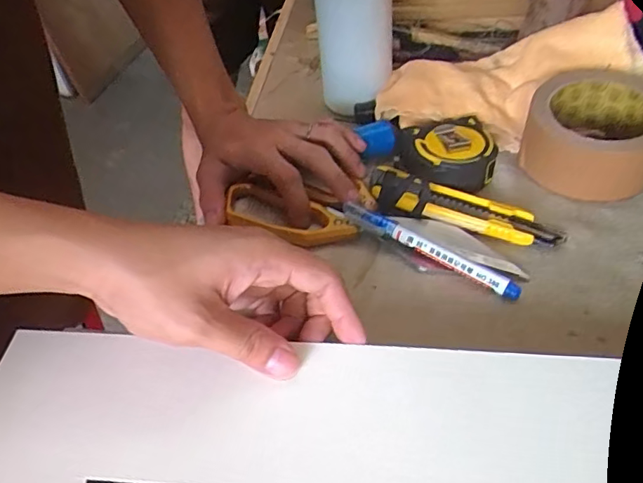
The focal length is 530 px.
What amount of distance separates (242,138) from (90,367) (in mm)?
215

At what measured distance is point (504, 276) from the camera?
0.34 metres

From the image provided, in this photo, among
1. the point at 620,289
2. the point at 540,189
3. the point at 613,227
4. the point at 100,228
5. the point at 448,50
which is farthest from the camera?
the point at 448,50

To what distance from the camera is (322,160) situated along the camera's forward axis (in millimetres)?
403

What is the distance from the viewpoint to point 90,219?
0.26m

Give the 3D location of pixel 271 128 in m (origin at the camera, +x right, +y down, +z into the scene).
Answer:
(-0.042, -0.094, 0.445)

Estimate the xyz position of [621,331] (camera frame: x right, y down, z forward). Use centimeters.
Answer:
(17.9, 5.4, 31.6)

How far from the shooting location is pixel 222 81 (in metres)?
0.47

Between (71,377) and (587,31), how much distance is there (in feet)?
1.63

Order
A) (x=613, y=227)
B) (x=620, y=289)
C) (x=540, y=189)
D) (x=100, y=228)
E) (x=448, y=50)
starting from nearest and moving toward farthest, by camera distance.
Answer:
(x=100, y=228), (x=620, y=289), (x=613, y=227), (x=540, y=189), (x=448, y=50)

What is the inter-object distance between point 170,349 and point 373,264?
0.487 feet

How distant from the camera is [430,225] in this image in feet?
1.29

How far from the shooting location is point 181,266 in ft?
0.83

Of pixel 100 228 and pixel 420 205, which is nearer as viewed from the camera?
pixel 100 228

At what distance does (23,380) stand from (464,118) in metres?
0.37

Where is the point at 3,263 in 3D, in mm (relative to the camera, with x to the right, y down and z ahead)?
(-154, 11, 258)

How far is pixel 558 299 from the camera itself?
34.1cm

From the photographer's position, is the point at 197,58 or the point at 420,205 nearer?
the point at 420,205

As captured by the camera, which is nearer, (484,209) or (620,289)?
(620,289)

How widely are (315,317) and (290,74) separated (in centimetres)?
39.7

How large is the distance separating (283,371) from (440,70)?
34.3 centimetres

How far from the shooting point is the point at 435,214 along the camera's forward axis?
0.40 meters

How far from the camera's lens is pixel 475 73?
1.651 ft
